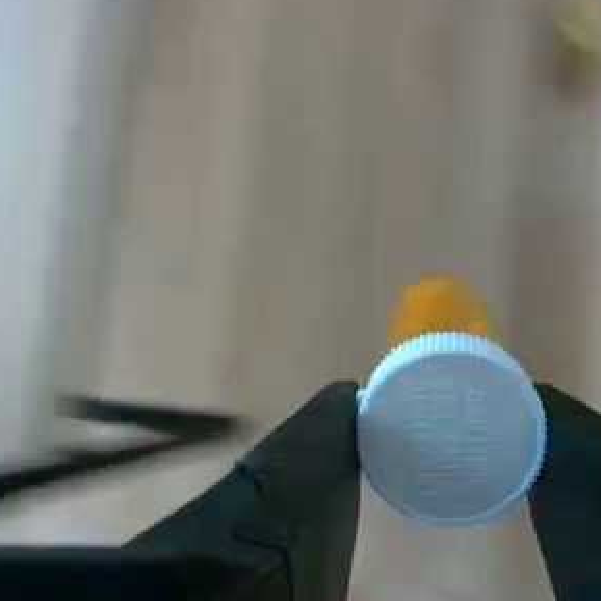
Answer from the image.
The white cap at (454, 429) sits 8.9 cm from the camera.
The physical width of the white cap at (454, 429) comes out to 2.5 cm.
